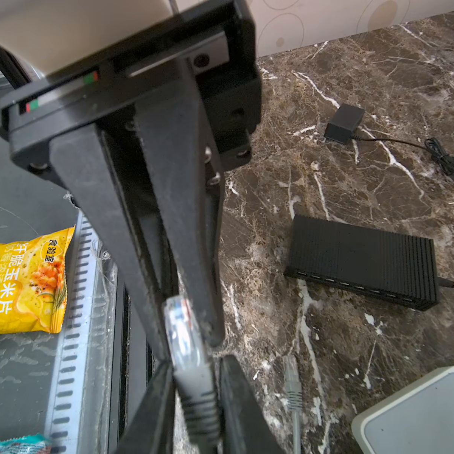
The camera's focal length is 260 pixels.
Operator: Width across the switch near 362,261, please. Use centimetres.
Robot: approximately 7.0 cm
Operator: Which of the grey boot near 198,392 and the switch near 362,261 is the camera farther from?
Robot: the switch
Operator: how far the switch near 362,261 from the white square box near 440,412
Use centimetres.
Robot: approximately 12.6 cm
